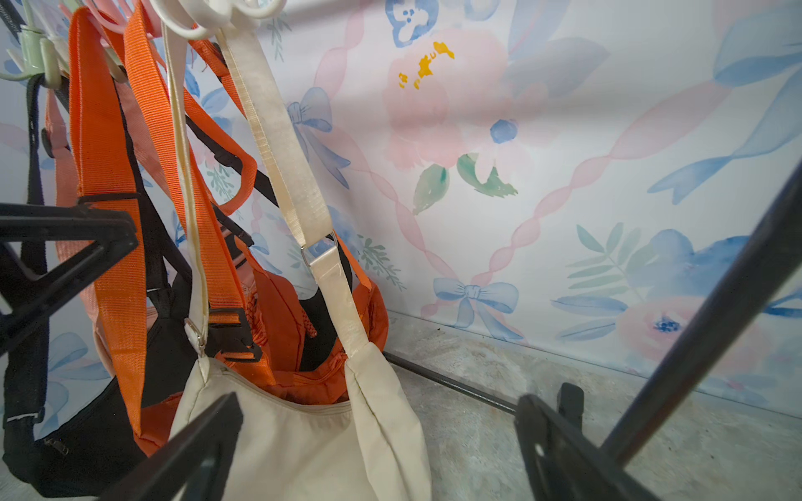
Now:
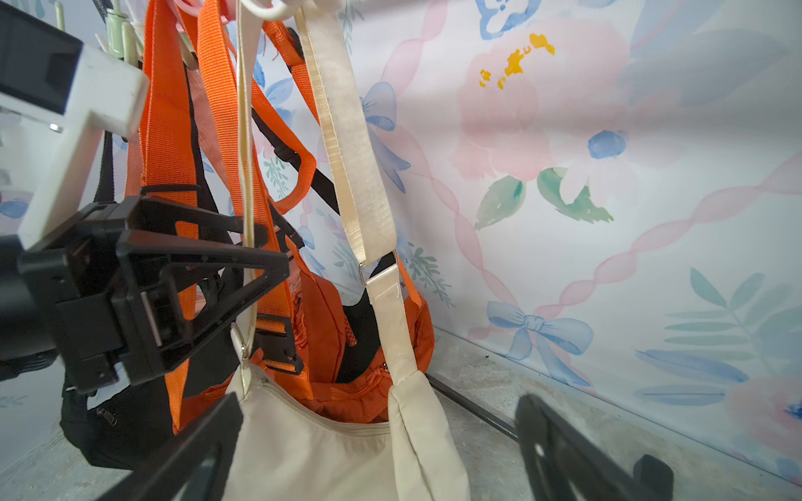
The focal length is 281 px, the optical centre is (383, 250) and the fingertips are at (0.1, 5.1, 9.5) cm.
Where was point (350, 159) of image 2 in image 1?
[280, 155]
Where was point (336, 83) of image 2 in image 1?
[260, 90]
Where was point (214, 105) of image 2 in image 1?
[147, 115]
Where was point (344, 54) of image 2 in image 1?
[265, 65]
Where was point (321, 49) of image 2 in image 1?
[242, 62]
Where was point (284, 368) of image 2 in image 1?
[242, 356]
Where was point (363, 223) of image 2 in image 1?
[298, 209]
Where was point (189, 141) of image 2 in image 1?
[124, 150]
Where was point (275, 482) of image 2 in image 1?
[244, 462]
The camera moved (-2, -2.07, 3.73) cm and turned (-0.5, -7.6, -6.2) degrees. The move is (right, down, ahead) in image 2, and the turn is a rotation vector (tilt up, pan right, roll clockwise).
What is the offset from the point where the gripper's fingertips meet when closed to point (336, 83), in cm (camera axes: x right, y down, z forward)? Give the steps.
In image 1: (260, 90)
Lens distortion: small, but non-square pixels can throw off triangulation
Depth by eye ~ 16.7 cm
Right of the camera ~ -2.7 cm
Down from the camera ~ -9.3 cm
From the fingertips = (right, down, depth) - fingertips = (-2.7, -9.3, 16.7) - (0.1, 5.1, 9.5) = (-2.8, -14.4, 7.2) cm
Would closing now pinch that exact spot? no
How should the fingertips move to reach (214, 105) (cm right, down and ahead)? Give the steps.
In image 1: (147, 115)
Lens distortion: small
With the camera's turn undone = (147, 115) rotated by (0.5, 7.6, 6.2) degrees = (218, 104)
Parallax in x = 218 - 214 = 4 px, too small to triangulate
Depth by eye ~ 20.1 cm
Right of the camera ~ -12.1 cm
Down from the camera ~ -9.7 cm
From the fingertips = (right, down, depth) - fingertips = (-12.1, -9.7, 20.1) - (0.1, 5.1, 9.5) = (-12.2, -14.8, 10.6) cm
Would closing now pinch that exact spot? no
